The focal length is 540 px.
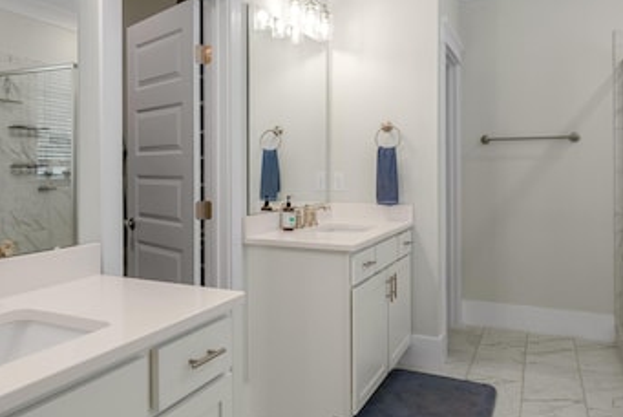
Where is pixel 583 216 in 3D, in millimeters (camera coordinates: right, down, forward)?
(1871, 42, 3962)

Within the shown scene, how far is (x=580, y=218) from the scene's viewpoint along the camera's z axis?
3.97 m

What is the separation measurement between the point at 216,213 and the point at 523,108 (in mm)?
2658

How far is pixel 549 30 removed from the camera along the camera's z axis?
3940mm

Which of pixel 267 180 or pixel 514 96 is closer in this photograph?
pixel 267 180

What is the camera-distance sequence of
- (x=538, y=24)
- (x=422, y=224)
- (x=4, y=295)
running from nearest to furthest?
(x=4, y=295), (x=422, y=224), (x=538, y=24)

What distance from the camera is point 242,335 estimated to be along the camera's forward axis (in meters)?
2.51

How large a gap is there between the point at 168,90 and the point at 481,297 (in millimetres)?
2874

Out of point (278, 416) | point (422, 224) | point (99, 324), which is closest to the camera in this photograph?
point (99, 324)

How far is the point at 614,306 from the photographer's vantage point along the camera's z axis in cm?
392

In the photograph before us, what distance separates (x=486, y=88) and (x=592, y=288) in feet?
5.15

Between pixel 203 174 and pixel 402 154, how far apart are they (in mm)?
1389

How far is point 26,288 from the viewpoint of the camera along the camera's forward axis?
1.40m

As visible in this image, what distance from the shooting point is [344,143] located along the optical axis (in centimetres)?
345

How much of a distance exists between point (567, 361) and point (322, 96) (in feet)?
7.22

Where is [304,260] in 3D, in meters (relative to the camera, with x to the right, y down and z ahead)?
(-0.04, 0.23, 2.44)

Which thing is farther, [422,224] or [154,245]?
[422,224]

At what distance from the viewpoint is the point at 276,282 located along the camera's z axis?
2.50m

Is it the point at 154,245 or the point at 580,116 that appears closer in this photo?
the point at 154,245

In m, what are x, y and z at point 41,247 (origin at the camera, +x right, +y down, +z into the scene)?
(-0.76, 0.11, 1.46)

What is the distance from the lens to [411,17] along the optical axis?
10.6ft

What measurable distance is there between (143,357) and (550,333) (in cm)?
364

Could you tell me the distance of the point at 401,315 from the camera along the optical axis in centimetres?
311
